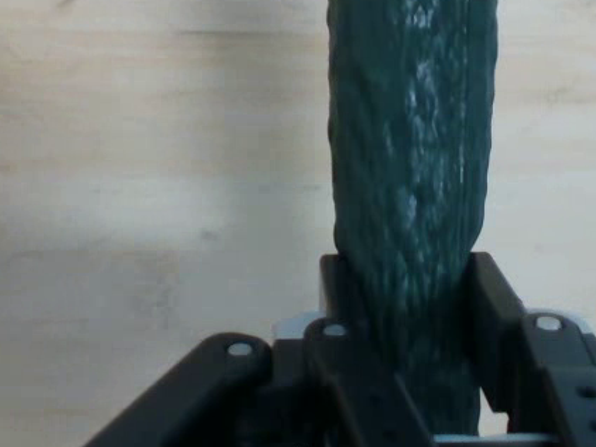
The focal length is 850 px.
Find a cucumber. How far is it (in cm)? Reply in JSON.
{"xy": [418, 136], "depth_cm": 17.1}
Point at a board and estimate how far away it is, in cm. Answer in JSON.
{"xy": [58, 149], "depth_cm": 27.1}
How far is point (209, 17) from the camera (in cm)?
28.3
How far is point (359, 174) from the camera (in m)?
0.178
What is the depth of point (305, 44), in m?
0.287
